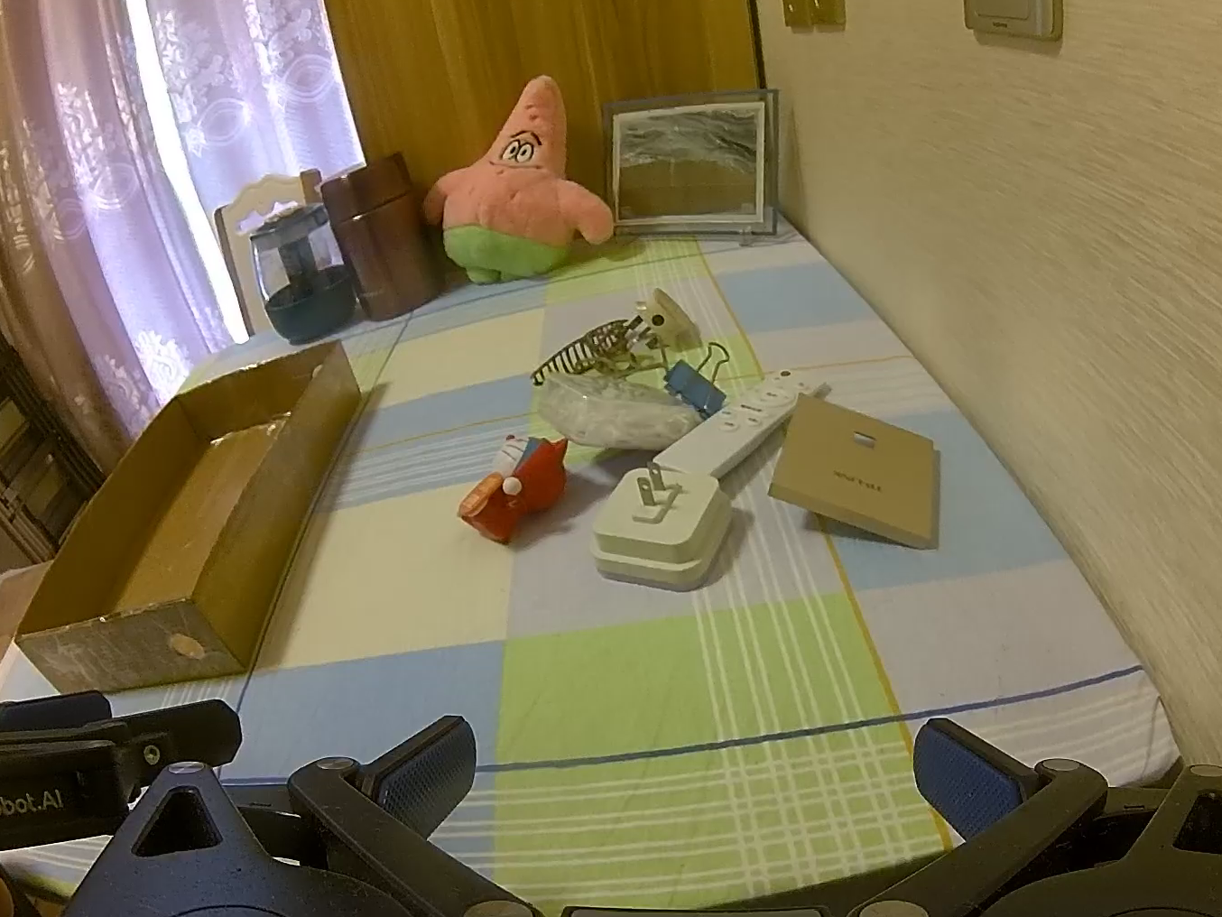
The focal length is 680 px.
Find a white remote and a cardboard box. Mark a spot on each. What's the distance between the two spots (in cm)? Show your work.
White remote: at (729, 435), depth ~ 39.7 cm
Cardboard box: at (865, 472), depth ~ 35.1 cm
Gap across the image ~ 7.5 cm
Depth gap = 39.7 - 35.1 = 4.6 cm
Total distance = sqrt(gap across the image**2 + depth gap**2) = sqrt(7.5**2 + 4.6**2) = 8.8 cm
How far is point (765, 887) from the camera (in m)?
0.223
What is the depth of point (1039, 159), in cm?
25.2
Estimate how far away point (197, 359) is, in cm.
150.5
